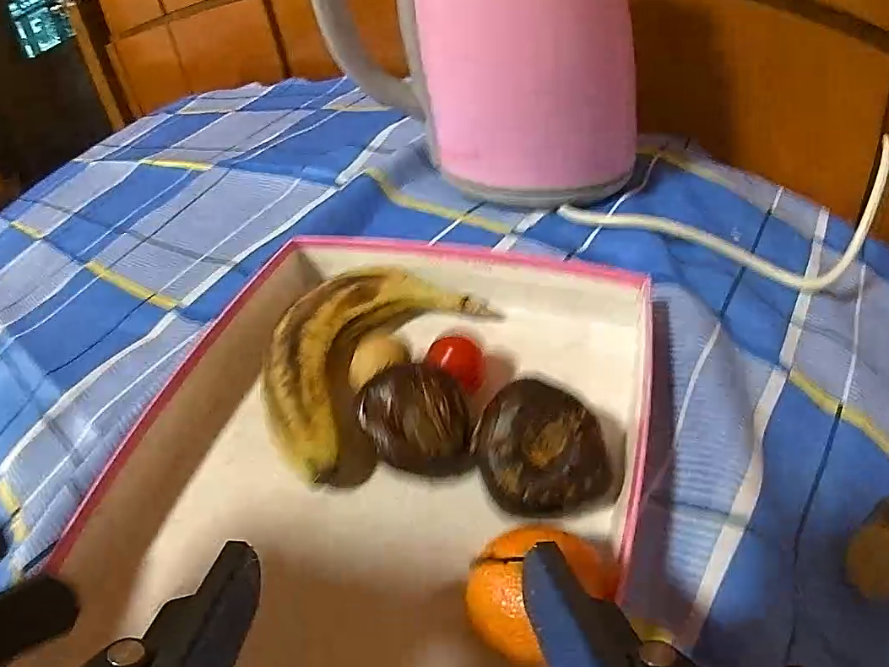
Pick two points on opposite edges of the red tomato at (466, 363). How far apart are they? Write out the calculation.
Physical size ≈ 2.5 cm
Edges: (436, 339), (485, 378)
Size in the image = √((485 − 436)² + (378 − 339)²) = 63 px
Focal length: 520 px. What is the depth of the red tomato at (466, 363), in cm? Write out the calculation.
Depth = focal length × physical size ÷ size in the image = 520 × 2.5 ÷ 63 = 20.6 cm
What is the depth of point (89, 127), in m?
2.297
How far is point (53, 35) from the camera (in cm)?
236.2
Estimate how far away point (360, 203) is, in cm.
31.7
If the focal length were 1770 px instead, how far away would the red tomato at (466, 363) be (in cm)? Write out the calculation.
Depth = focal length × physical size ÷ size in the image = 1770 × 2.5 ÷ 63 = 70.2 cm
